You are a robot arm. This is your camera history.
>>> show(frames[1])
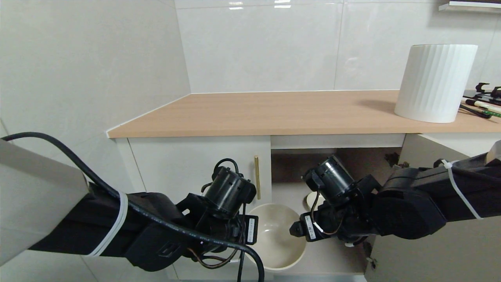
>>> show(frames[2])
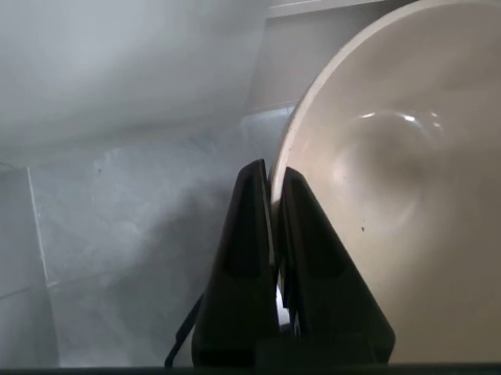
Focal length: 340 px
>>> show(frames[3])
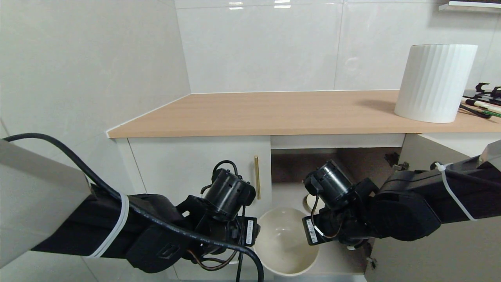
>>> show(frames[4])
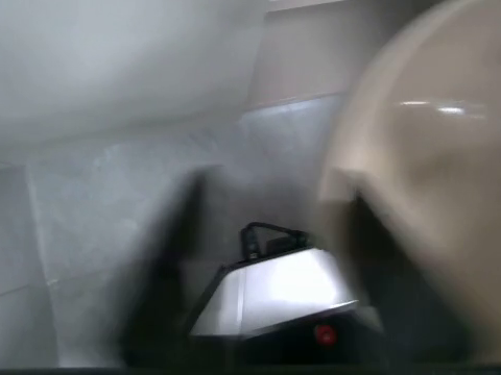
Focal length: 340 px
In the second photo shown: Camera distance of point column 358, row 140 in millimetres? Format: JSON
{"answer_mm": 162}
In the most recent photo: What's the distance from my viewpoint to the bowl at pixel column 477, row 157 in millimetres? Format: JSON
{"answer_mm": 156}
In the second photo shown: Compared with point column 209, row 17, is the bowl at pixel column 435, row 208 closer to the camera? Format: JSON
{"answer": true}
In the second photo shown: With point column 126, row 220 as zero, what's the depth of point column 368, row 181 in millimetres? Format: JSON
{"answer_mm": -508}
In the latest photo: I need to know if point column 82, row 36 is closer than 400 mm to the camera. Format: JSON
{"answer": true}
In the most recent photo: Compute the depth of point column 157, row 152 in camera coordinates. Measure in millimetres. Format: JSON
{"answer_mm": 691}
